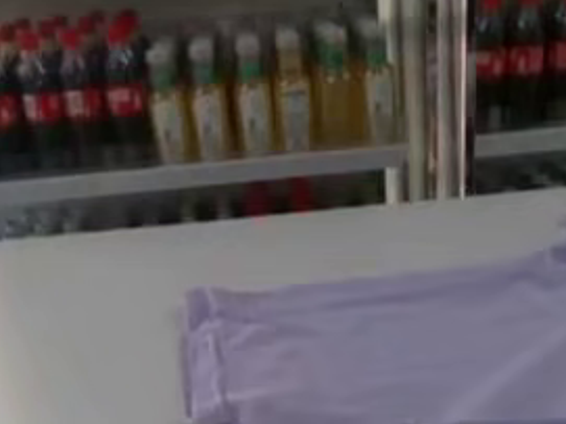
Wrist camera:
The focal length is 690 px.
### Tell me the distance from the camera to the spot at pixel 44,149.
120.5cm

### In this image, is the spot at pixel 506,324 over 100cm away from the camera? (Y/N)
N

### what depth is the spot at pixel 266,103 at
119.9cm

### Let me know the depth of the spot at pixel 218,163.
119.7cm

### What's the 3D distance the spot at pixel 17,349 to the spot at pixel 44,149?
78.6cm

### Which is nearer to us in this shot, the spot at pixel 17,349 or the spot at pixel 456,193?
the spot at pixel 17,349

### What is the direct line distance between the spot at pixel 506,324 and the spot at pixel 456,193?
70.4cm

